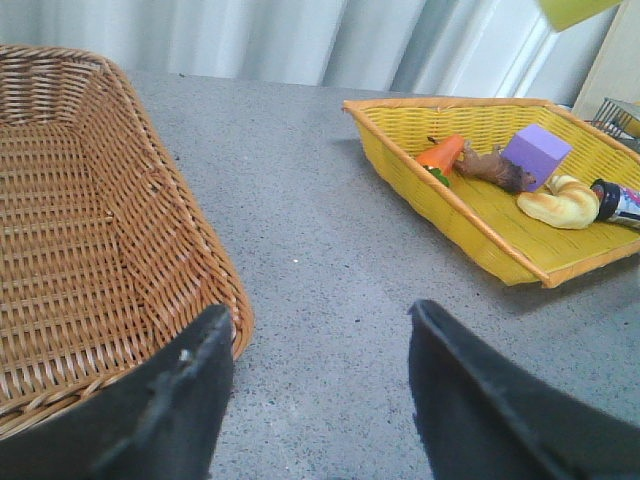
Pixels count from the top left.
**The brown basket at (114, 259) and the yellow basket at (514, 252), which one is more close to the robot fingers? Tell me briefly.**
the brown basket

